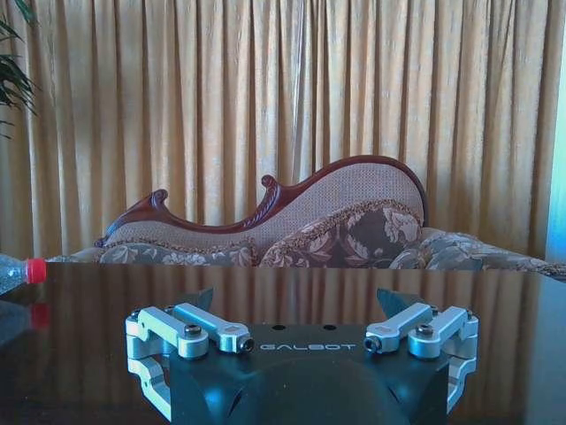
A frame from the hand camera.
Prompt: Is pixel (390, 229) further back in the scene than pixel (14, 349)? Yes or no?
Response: yes

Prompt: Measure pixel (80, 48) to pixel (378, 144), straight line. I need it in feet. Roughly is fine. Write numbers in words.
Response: seven feet

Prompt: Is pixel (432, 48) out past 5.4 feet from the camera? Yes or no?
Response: yes

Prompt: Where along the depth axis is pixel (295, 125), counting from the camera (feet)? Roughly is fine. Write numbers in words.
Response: seven feet

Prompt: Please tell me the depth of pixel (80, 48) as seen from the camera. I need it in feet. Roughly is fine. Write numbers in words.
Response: seven feet

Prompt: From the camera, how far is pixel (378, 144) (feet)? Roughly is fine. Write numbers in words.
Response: seven feet

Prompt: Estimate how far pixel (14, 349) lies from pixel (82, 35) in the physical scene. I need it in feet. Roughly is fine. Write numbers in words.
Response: eight feet

